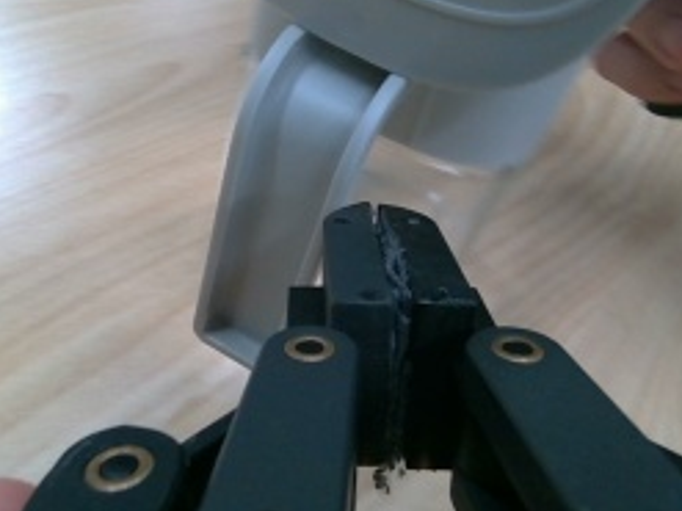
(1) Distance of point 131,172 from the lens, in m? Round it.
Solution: Depth: 0.20 metres.
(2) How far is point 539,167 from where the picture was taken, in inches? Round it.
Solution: Somewhere near 10 inches.
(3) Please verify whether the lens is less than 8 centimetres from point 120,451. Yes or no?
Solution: yes
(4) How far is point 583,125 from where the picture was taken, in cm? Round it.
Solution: 29 centimetres.
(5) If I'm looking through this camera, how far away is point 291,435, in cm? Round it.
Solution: I'd say 6 centimetres.
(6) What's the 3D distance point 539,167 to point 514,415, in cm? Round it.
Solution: Around 21 centimetres.
